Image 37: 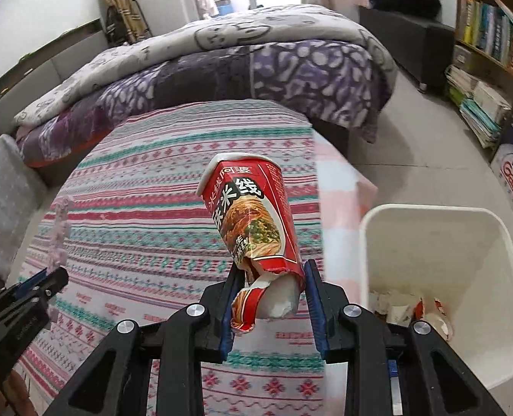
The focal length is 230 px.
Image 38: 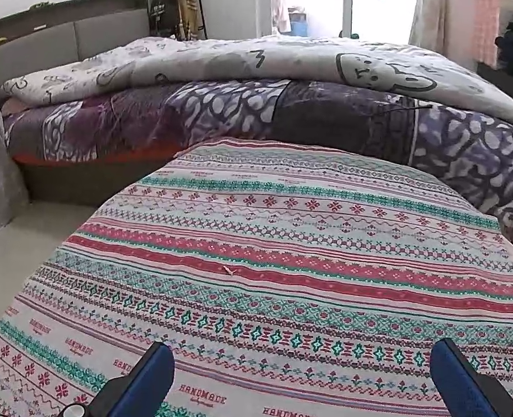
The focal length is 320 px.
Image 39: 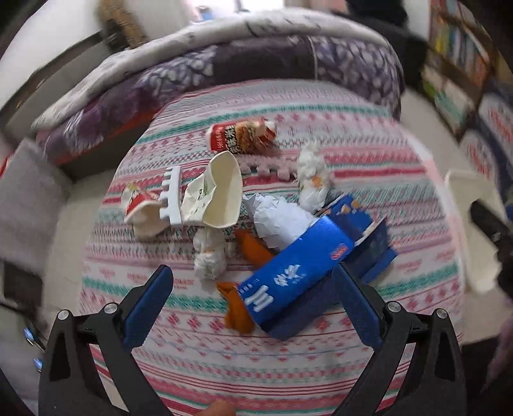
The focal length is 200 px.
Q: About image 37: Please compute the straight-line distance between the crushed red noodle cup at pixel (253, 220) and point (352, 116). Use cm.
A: 42.7
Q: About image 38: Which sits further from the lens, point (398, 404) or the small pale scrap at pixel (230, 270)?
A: small pale scrap at pixel (230, 270)
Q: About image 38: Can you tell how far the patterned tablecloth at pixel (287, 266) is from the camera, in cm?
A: 32.0
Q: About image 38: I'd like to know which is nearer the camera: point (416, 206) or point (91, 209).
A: point (416, 206)
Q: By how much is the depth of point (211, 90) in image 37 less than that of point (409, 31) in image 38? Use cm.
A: 151.4
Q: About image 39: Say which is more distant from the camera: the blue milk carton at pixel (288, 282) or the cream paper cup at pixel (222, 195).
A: cream paper cup
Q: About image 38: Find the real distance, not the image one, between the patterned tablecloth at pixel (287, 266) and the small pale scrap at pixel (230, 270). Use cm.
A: 5.9
